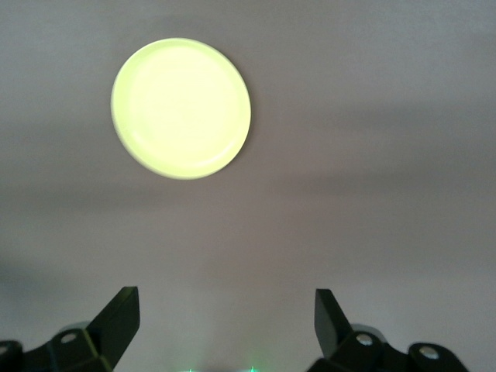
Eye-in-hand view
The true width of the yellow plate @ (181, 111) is 18.8 centimetres.
